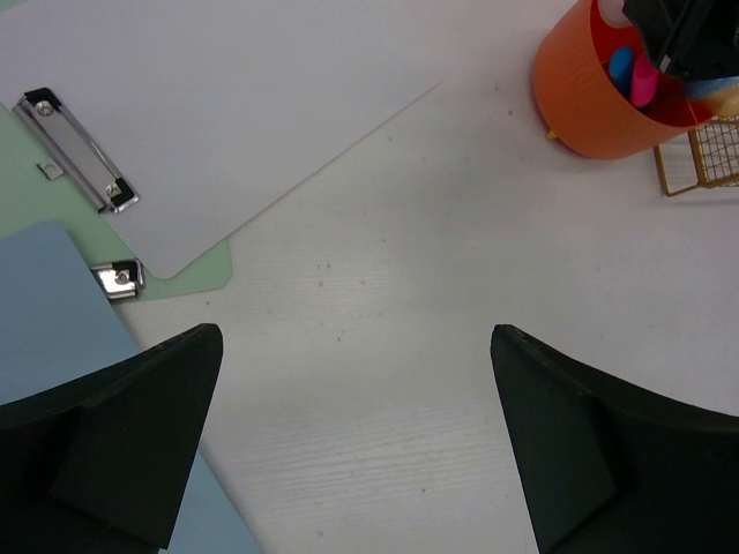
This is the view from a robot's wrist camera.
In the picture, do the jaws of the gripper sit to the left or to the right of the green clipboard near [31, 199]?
Right

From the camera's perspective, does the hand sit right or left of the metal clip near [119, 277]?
Right

